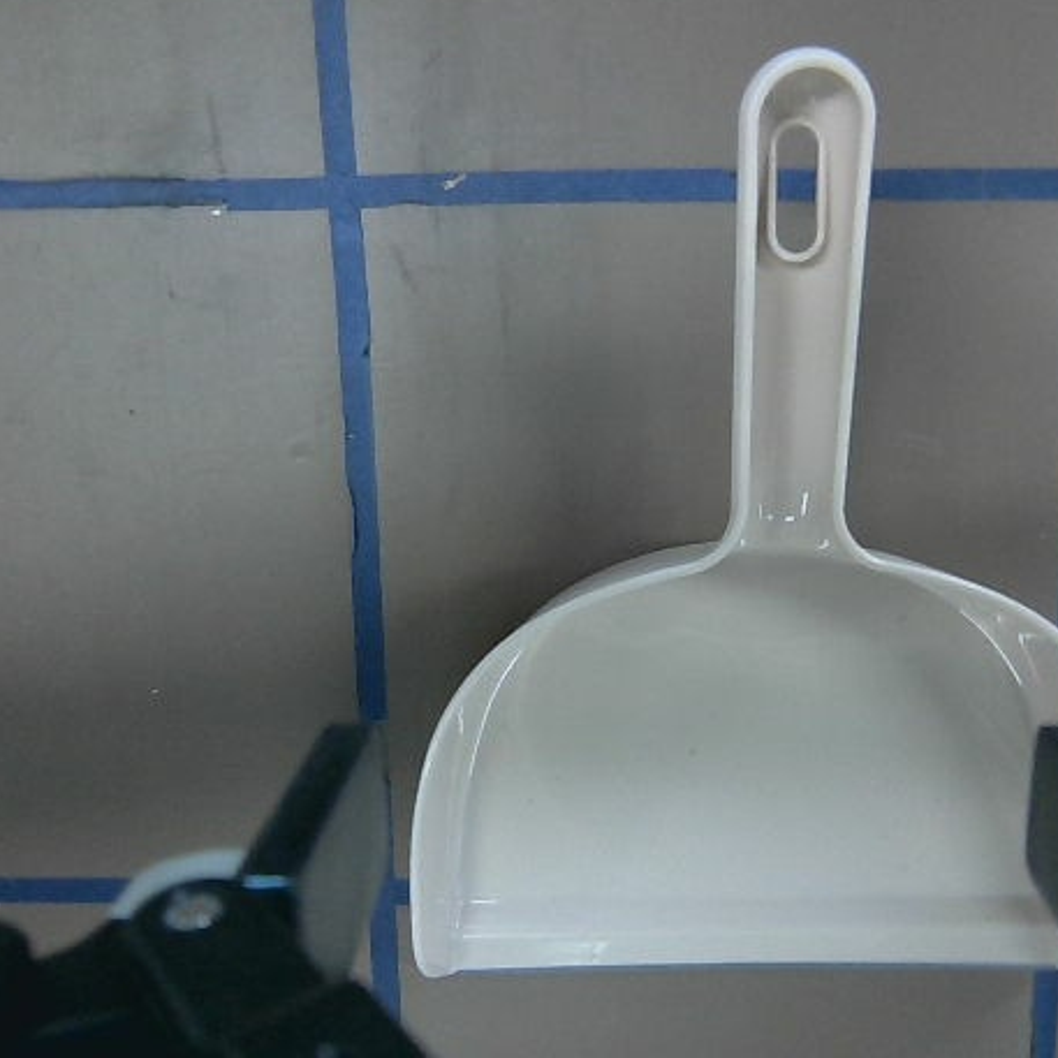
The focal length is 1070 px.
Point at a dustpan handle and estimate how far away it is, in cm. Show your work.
Position in the image: (799, 281)
Edge pixels: (791, 547), (809, 49)
Span in the image = √((809 − 791)² + (547 − 49)²) = 498 px
True span ≈ 15.5 cm
Distance from the camera = focal length × true span ÷ span in the image = 1070 × 15.5 ÷ 498 = 33.3 cm
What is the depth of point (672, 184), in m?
0.337
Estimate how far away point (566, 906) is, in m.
0.354
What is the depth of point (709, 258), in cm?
33.9
